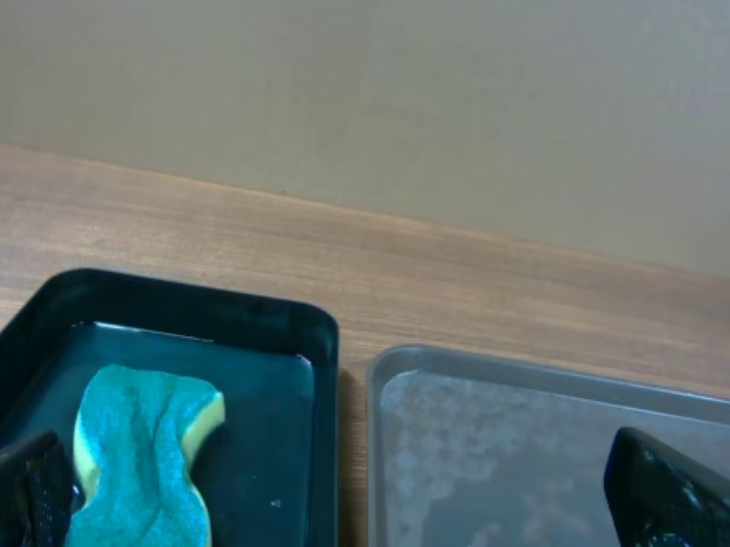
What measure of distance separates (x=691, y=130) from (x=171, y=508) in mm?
614

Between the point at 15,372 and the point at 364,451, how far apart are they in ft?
0.67

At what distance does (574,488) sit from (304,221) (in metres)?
0.36

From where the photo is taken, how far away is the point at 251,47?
52.9 centimetres

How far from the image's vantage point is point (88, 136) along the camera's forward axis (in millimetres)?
572

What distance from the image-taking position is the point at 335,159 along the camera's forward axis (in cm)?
59.2

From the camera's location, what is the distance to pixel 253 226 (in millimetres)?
535

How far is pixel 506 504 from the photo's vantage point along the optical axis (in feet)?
1.01

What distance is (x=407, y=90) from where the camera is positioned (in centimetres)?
55.6

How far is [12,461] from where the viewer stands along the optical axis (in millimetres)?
78

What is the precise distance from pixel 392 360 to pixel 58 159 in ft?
1.45

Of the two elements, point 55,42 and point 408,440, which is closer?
point 408,440

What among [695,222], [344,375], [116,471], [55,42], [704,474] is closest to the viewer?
[704,474]

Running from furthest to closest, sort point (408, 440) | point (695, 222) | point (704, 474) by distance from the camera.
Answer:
point (695, 222) > point (408, 440) > point (704, 474)

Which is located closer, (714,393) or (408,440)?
(408,440)

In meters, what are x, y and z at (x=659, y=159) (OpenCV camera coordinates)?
(0.322, -0.125, 0.602)

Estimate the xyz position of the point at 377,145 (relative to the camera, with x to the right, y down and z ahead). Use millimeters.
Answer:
(13, -140, 586)

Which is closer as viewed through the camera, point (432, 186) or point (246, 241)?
point (246, 241)

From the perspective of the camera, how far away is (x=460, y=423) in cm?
35.6

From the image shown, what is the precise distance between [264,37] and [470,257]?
308mm

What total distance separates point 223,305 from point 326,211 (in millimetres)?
268

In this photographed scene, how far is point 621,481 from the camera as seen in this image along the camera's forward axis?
9.4 centimetres

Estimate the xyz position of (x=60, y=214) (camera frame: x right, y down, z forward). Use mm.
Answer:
(-277, -54, 474)
